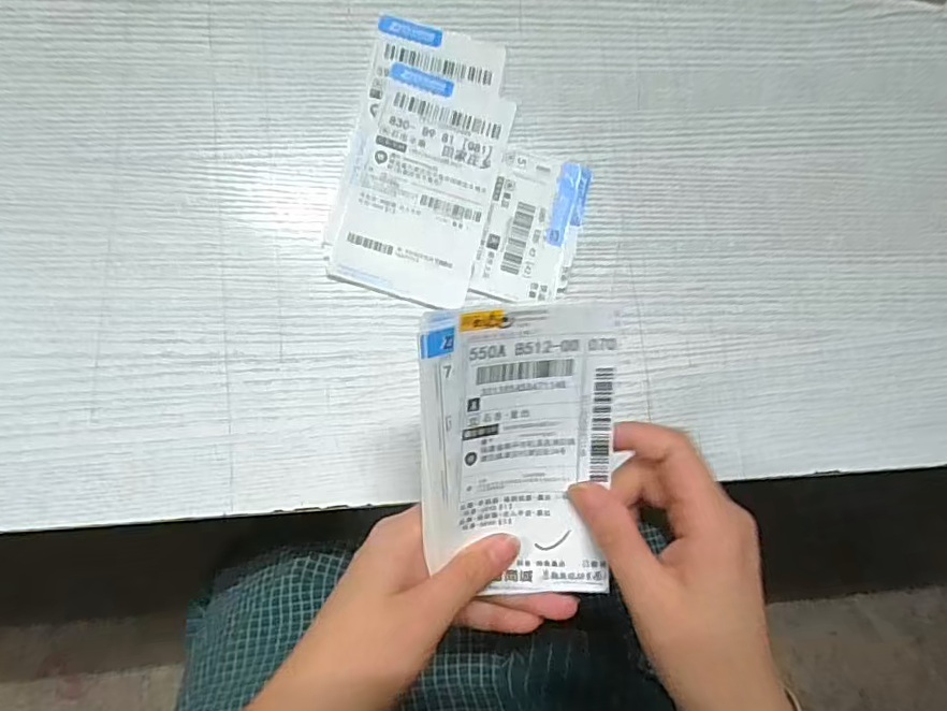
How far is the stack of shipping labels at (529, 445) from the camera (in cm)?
26.0
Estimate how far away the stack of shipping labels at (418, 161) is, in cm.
34.6
